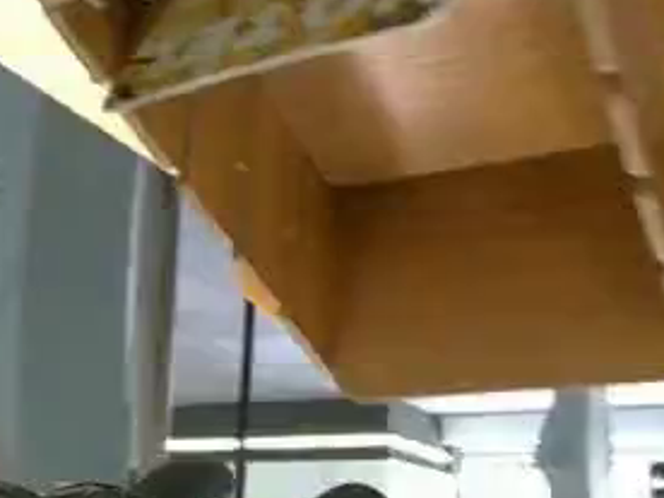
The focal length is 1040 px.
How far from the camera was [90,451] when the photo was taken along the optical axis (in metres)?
1.163

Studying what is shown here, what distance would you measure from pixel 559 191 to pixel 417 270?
0.042 metres

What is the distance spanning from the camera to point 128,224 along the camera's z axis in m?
1.258

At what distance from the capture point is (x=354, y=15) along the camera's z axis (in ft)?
0.429

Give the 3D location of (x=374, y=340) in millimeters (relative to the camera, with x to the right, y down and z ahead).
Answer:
(11, 24, 275)

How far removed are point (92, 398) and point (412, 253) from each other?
96.6 centimetres

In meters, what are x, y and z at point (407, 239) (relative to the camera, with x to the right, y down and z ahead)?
(0.020, -0.002, 0.278)

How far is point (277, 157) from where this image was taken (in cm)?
26.4

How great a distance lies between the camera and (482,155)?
0.271 m

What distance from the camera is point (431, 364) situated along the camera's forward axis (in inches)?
10.48

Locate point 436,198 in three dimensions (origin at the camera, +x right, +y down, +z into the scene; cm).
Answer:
(2.7, -1.3, 27.8)

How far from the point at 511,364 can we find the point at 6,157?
983 mm

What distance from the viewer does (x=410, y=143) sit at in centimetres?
27.2

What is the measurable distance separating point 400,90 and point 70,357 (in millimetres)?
969

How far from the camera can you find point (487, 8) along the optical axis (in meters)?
0.232

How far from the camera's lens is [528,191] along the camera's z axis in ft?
0.875
